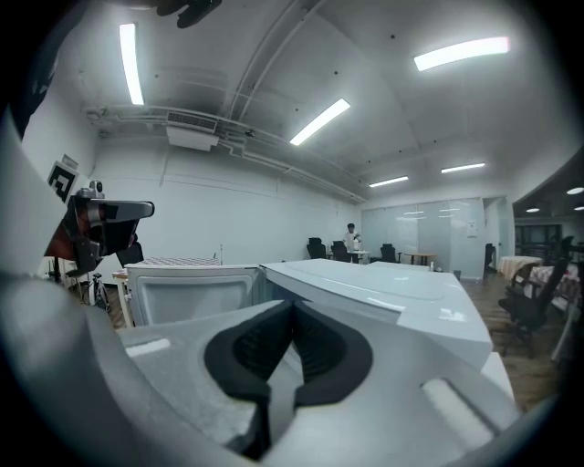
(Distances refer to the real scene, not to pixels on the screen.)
I want to know how far point column 343, row 205 is from point column 406, row 200.
=> about 2.43m
I want to know how far point column 191, row 119 is from point column 316, row 215.
=> about 4.03m
I want to know how far point column 163, row 233 is from point column 404, row 153.
=> about 6.70m
Guess how far point column 406, row 200 is from the lens.
=> about 4.14m
